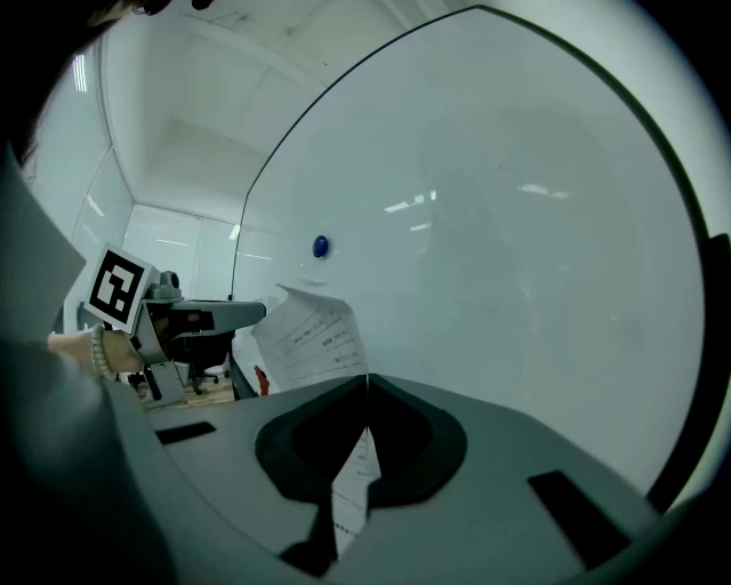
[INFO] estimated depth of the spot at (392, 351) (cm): 14.1
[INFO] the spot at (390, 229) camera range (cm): 15.5
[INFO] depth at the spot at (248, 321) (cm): 16.6
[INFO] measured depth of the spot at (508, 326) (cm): 8.9
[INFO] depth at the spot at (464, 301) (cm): 10.9
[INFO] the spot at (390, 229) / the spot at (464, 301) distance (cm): 9.1
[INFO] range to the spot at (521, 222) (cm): 8.6
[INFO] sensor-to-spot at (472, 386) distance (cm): 9.8
